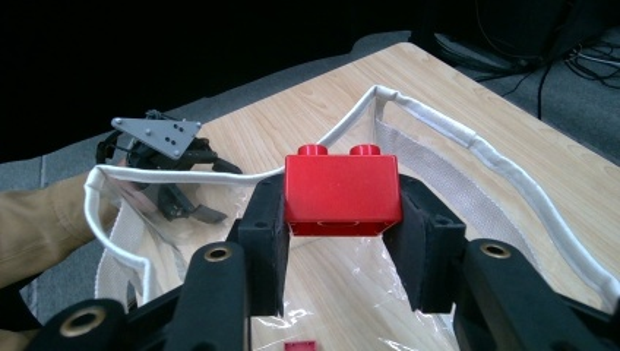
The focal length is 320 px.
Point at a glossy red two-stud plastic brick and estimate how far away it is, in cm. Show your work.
Position in the image: (339, 189)
Opposite edges: (285, 195), (399, 195)
Apparent span = 399 − 285 = 114 px
Physical span ≈ 3.3 cm
Depth = focal length × physical span / apparent span = 320 × 3.3 / 114 = 9.3 cm
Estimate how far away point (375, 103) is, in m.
0.232
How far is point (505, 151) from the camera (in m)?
0.441
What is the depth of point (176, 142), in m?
0.349
